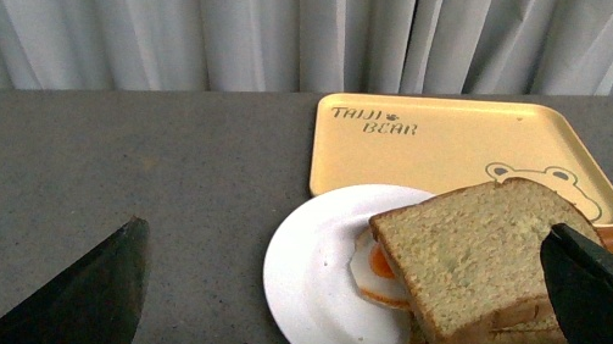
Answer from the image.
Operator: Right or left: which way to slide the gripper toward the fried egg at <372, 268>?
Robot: Right.
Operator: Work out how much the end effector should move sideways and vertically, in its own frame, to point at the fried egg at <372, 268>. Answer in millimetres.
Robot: 49 millimetres to the right; 215 millimetres down.
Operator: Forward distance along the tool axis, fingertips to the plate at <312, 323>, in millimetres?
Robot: 158 millimetres.
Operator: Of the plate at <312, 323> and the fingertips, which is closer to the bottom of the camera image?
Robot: The plate at <312, 323> is nearer the bottom of the camera image than the fingertips.
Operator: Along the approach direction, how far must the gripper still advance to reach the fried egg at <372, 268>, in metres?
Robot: 0.202 metres.
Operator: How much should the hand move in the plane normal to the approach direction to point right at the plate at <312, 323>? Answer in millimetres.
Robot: 1 millimetre to the right; 225 millimetres down.
